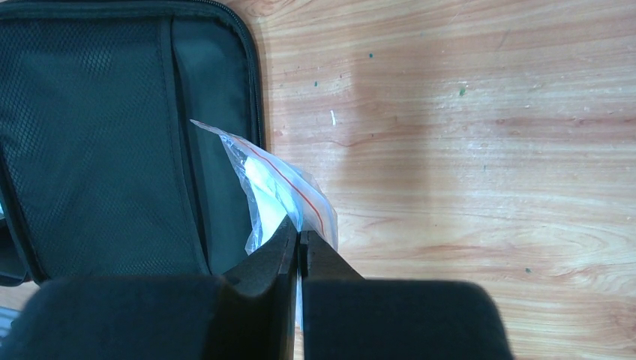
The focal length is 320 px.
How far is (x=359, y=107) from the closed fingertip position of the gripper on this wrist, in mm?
122

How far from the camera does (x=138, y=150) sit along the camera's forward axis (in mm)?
263

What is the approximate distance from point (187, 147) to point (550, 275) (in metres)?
0.288

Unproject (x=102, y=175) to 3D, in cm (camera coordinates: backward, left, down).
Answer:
(-27.2, 18.1, -0.2)

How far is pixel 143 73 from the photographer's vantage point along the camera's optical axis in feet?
0.809

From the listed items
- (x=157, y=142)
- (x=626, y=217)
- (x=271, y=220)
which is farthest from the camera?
(x=157, y=142)

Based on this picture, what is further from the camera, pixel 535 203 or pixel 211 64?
pixel 211 64

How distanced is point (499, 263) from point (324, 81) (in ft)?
0.612

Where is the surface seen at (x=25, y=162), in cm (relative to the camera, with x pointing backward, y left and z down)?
(-26.5, 24.0, -1.3)

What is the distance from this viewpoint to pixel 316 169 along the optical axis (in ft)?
0.874

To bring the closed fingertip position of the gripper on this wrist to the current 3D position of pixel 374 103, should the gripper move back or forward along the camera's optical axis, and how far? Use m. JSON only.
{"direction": "forward", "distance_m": 0.086}

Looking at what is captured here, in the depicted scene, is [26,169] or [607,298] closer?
[607,298]

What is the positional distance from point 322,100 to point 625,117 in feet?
0.616

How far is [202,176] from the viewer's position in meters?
0.273

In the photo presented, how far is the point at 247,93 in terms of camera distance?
0.847 feet

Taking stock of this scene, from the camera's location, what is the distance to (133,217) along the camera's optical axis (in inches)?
11.21

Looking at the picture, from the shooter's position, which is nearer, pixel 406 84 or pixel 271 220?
pixel 271 220

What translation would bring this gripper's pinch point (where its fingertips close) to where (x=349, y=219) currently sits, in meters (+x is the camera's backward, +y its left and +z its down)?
(-0.118, -0.035, 0.014)

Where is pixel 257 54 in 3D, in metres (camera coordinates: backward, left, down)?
(-0.256, 0.046, -0.099)

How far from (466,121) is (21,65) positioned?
328 mm

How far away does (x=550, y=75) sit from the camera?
0.635 feet

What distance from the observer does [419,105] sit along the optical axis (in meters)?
0.225

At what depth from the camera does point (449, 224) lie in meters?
0.240

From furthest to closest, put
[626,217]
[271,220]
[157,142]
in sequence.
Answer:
[157,142] > [626,217] > [271,220]

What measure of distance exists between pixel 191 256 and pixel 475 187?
0.804 ft

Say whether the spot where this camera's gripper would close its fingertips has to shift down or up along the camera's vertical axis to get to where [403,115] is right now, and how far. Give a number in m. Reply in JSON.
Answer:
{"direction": "up", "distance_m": 0.065}

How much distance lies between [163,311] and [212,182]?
10.03 inches
